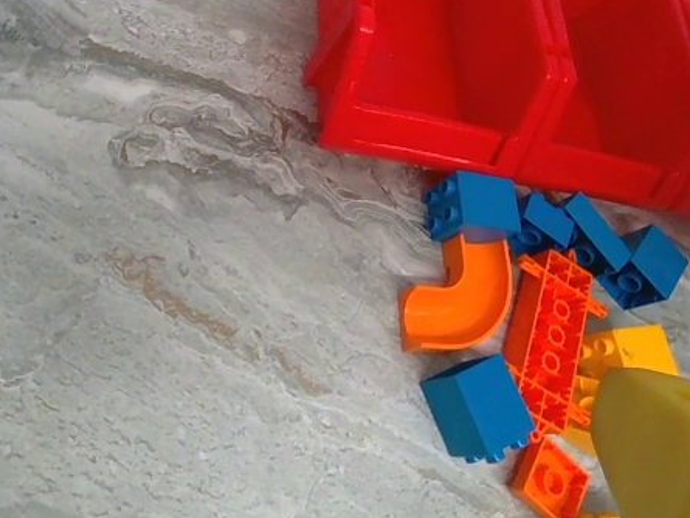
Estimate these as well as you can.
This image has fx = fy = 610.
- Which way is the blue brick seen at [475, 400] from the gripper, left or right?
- right
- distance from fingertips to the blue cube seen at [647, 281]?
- 0.343 m
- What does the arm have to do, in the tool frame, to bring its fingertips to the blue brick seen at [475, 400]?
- right 0.090 m, then down 0.146 m, then forward 0.145 m
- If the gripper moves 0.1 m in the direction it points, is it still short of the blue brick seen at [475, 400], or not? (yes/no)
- yes
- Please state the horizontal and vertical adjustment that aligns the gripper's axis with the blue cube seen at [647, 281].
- right 0.215 m, then down 0.137 m
